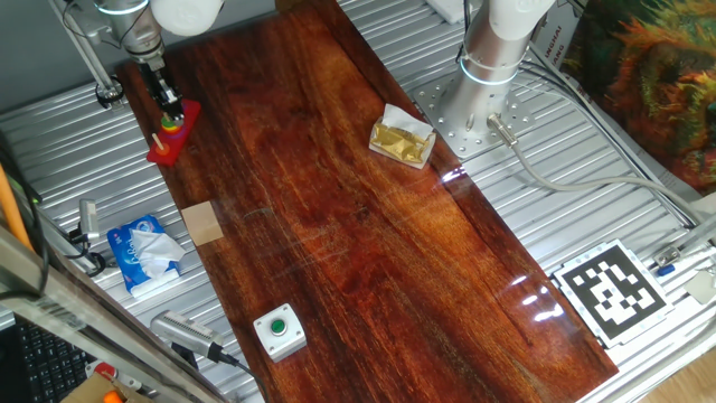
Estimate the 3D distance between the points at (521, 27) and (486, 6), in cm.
7.7
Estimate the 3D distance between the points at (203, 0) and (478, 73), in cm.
56.5
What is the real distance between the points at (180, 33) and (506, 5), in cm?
54.9
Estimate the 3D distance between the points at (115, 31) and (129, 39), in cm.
2.4
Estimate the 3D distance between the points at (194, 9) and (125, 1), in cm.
16.4
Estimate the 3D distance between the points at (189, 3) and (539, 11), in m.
0.60
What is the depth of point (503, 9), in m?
0.91
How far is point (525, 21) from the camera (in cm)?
93.6
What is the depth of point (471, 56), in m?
1.05
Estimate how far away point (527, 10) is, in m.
0.91
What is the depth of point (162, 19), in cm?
79.1
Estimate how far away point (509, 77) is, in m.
1.09
